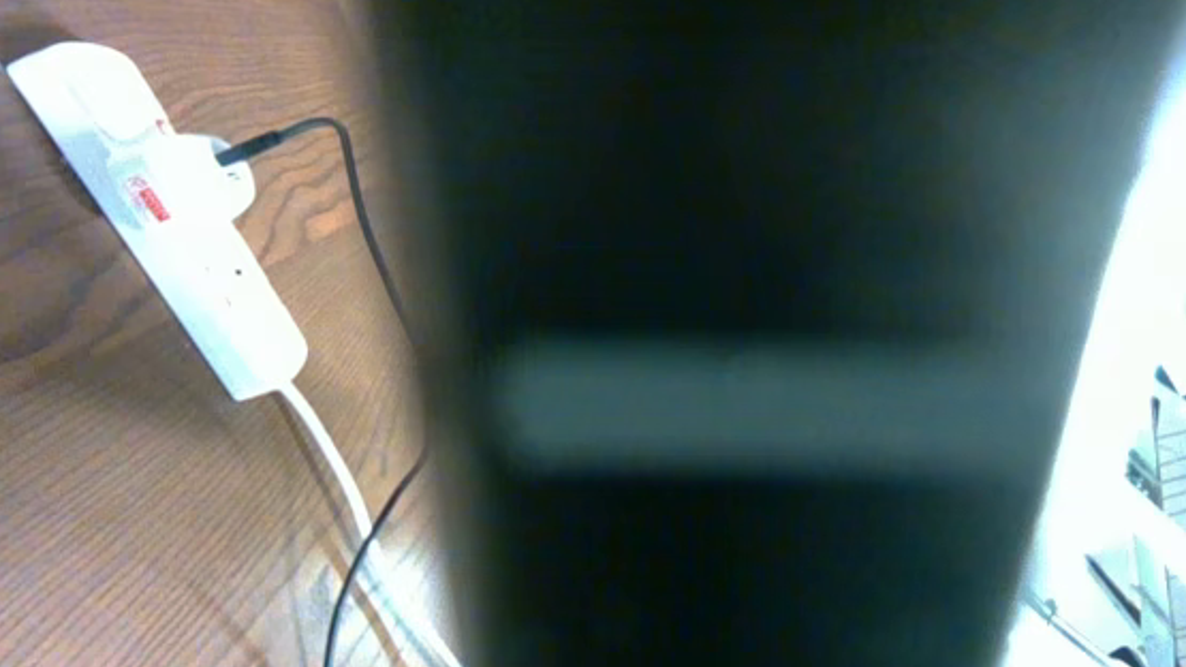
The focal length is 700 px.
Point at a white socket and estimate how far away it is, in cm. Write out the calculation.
Pixel: (206, 278)
Edges: (125, 243), (240, 162)
Span in the image = sqrt((240 - 125)**2 + (243 - 162)**2) = 141 px
Real span ~ 7.4 cm
Depth = focal length * real span / span in the image = 700 * 7.4 / 141 = 36.7 cm
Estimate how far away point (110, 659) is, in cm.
30.6
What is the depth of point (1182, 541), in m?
3.334
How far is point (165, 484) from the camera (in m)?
0.359
